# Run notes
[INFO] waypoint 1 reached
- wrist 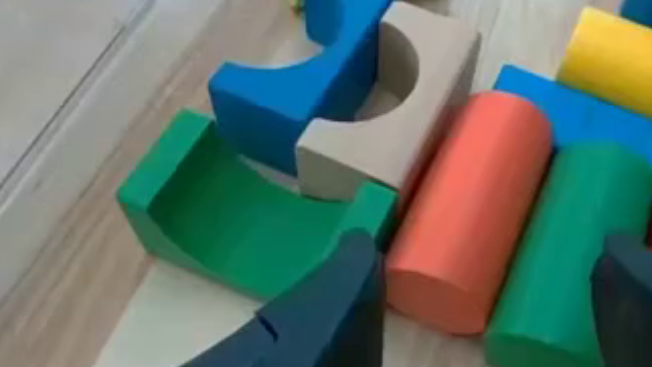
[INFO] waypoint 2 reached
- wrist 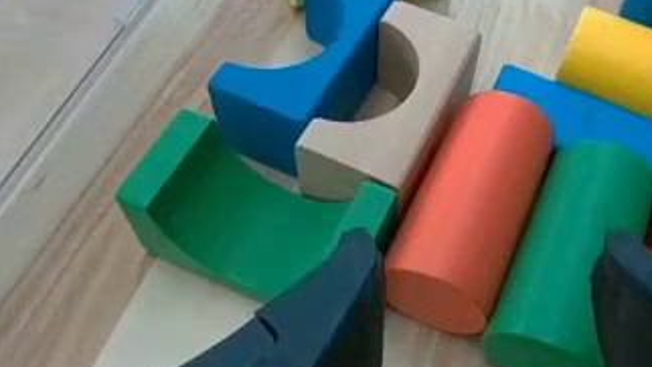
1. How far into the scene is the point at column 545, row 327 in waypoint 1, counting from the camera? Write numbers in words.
Fourteen centimetres
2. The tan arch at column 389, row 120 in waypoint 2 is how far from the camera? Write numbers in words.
Seventeen centimetres
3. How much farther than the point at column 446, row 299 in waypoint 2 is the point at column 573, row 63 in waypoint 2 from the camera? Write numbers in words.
Four centimetres
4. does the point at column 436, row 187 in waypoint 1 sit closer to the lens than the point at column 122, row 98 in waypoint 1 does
Yep
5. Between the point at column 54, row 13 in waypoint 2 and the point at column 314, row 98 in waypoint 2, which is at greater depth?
The point at column 54, row 13 in waypoint 2
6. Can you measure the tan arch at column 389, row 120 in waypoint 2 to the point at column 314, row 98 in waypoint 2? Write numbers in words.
Two centimetres
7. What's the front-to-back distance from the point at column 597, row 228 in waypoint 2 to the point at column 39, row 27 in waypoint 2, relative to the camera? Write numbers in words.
Seven centimetres
